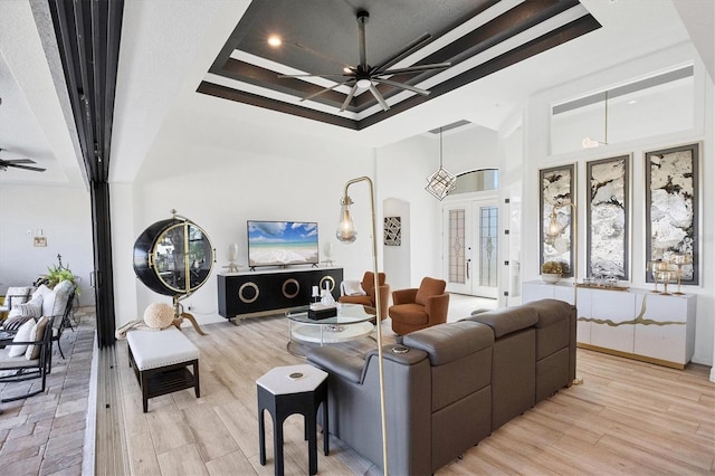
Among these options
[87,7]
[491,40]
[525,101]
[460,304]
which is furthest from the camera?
[460,304]

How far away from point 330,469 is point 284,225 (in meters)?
4.89

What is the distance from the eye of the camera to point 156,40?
5.61ft

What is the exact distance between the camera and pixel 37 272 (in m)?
7.38

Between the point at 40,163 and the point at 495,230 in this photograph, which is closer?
the point at 40,163

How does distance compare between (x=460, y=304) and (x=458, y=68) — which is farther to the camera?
(x=460, y=304)

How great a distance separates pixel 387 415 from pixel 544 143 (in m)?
4.51

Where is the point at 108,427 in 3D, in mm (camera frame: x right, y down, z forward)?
(-1909, 1454, 2650)

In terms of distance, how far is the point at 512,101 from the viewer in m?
5.02

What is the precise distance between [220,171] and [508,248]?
208 inches

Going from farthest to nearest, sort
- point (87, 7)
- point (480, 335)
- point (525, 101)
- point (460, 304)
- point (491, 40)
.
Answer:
point (460, 304)
point (525, 101)
point (491, 40)
point (480, 335)
point (87, 7)

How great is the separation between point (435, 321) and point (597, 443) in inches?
93.3

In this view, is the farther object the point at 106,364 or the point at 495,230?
the point at 495,230

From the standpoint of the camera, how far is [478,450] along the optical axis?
2.27 m

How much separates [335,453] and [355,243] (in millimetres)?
5559

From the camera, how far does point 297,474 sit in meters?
2.08

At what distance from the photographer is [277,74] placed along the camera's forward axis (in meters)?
4.72

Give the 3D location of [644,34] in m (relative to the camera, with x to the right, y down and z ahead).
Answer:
(2.82, -2.01, 3.40)

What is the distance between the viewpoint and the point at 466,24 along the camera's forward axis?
12.0ft

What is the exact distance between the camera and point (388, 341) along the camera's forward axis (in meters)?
4.68

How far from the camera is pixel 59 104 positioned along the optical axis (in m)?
2.50

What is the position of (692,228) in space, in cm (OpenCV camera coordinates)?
(359, -10, 371)

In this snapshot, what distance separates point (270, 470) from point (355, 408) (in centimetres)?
64
